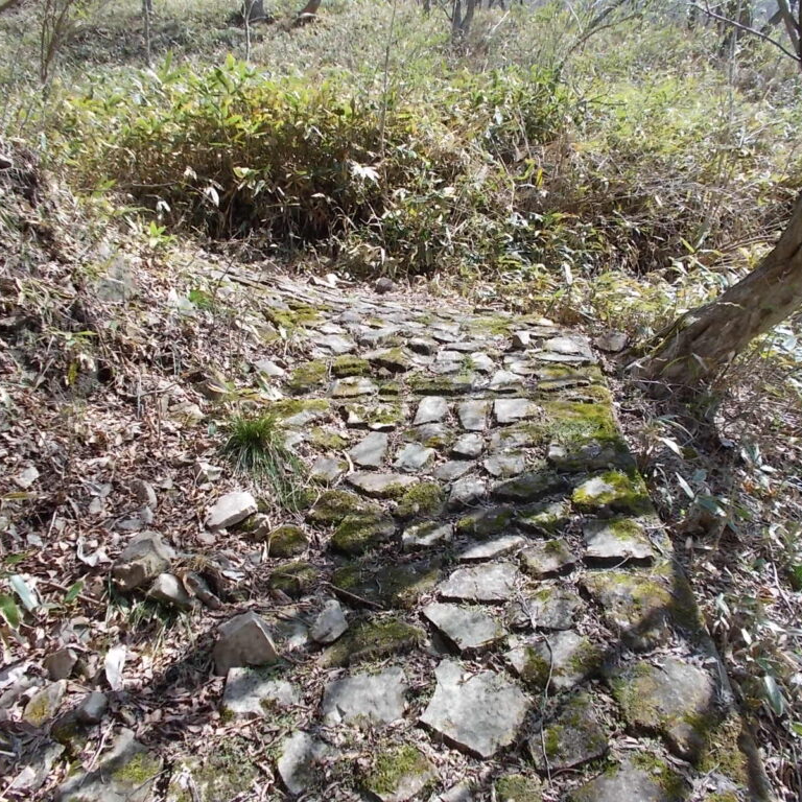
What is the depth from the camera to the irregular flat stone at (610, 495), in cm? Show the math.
Edges: (570, 499), (650, 502)
True span across the line of sight ~ 30.0 cm
Span in pixels = sqrt((650 - 570)**2 + (502 - 499)**2) = 80 px
Focal length ~ 800 px
Distance = focal length * true span / span in pixels = 800 * 30.0 / 80 = 300.0 cm
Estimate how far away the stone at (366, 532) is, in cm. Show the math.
Edges: (329, 548), (392, 518)
True span across the line of sight ~ 23.9 cm
Span in pixels = sqrt((392 - 329)**2 + (548 - 518)**2) = 70 px
Distance = focal length * true span / span in pixels = 800 * 23.9 / 70 = 273.1 cm
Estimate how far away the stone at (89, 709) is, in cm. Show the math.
Edges: (102, 692), (82, 723)
True span across the line of sight ~ 8.9 cm
Span in pixels = sqrt((102 - 82)**2 + (723 - 692)**2) = 37 px
Distance = focal length * true span / span in pixels = 800 * 8.9 / 37 = 192.4 cm
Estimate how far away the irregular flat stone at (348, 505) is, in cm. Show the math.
Edges: (306, 520), (373, 502)
True span across the line of sight ~ 25.0 cm
Span in pixels = sqrt((373 - 306)**2 + (520 - 502)**2) = 69 px
Distance = focal length * true span / span in pixels = 800 * 25.0 / 69 = 289.9 cm
